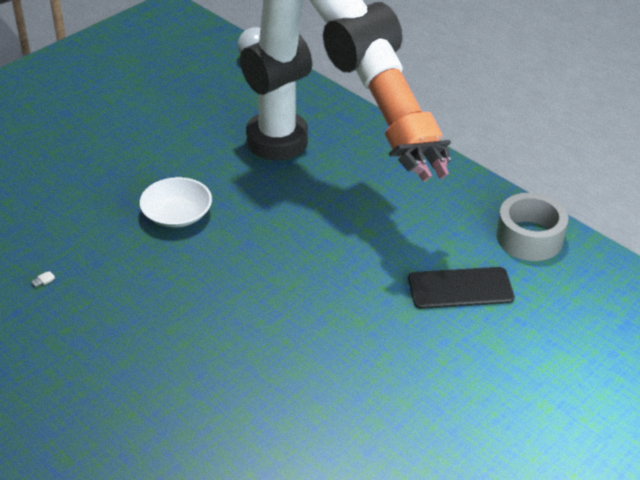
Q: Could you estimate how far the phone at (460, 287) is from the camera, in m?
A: 1.62
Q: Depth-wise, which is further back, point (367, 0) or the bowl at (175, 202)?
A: point (367, 0)
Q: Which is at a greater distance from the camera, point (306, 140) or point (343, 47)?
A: point (306, 140)
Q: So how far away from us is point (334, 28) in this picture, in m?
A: 1.58
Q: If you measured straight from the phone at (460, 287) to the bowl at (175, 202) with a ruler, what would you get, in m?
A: 0.47
